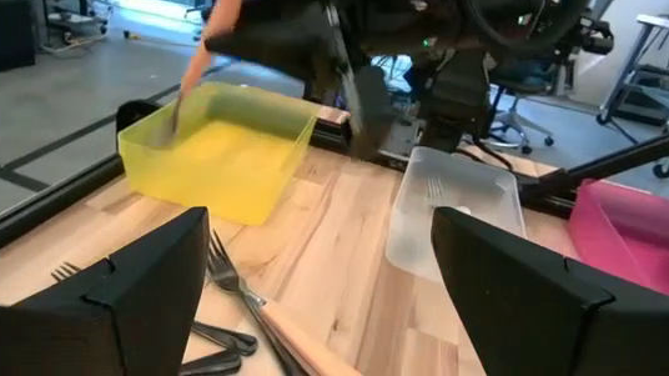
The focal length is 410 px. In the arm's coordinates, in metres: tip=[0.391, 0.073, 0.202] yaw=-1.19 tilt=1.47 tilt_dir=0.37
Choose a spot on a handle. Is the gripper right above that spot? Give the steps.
Handle: at (312, 350)
Spot straight below the gripper: below the picture
Error right in the picture: about 0.040 m
Error up in the picture: about 0.120 m
Picture right, in the arm's axes = (cos(yaw), sin(yaw)) = (cos(-1.19), sin(-1.19)) = (0.372, -0.928)
Picture up, in the arm's axes = (-sin(yaw), cos(yaw)) = (0.928, 0.372)
Move = error right * picture right + error up * picture up = 0.040 * (0.372, -0.928) + 0.120 * (0.928, 0.372) = (0.126, 0.008) m
Target = tip + move = (0.391, 0.073) + (0.126, 0.008) = (0.517, 0.081) m
Length of the move = sqrt(0.126^2 + 0.008^2) = 0.126 m
Lined up (within 0.02 m)? 0.126 >= 0.02, so no
